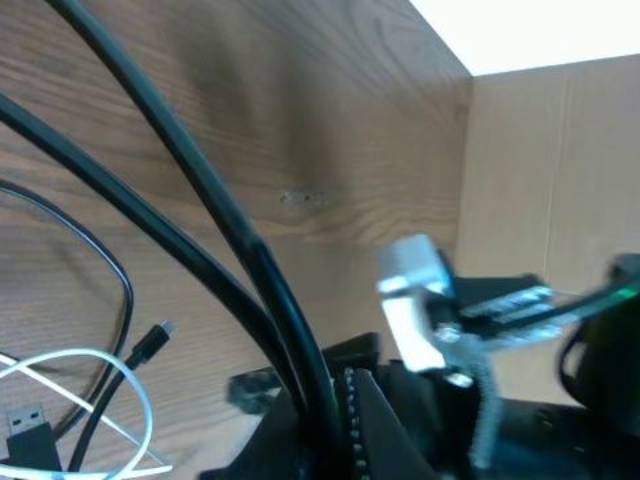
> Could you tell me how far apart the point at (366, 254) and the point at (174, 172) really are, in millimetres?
308 millimetres
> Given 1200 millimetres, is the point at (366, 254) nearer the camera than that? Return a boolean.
true
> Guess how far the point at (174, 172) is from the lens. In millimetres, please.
327 millimetres
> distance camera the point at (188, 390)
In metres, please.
0.356 metres
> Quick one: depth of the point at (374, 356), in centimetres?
21.1 centimetres
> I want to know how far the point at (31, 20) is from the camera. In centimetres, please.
24.3 centimetres
